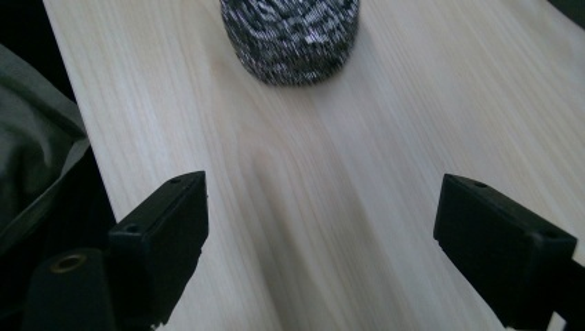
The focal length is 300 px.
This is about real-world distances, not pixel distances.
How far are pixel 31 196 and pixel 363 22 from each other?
25.7 cm

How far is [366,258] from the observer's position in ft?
0.45

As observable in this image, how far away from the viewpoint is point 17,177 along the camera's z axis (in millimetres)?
215

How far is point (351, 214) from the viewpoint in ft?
0.46

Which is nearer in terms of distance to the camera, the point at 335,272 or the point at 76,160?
the point at 335,272

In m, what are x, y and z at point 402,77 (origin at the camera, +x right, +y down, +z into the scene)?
(0.056, -0.044, 0.151)

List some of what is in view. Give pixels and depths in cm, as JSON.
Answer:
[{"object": "scrubber", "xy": [290, 42], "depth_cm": 11.5}]

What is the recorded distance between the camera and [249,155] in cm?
14.3

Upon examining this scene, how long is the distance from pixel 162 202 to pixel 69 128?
236 millimetres

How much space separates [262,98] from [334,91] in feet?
0.12

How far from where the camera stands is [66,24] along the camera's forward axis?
15.2 cm

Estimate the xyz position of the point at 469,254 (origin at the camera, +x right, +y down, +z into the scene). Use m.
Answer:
(0.047, 0.024, 0.079)

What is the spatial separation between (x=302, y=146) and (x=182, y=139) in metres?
0.06

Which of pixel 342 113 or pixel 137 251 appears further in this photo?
pixel 342 113

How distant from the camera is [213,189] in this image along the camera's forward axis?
0.461 ft

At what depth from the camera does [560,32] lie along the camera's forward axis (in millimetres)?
157

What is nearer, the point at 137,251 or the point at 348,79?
the point at 137,251

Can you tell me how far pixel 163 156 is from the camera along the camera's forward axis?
14.2cm
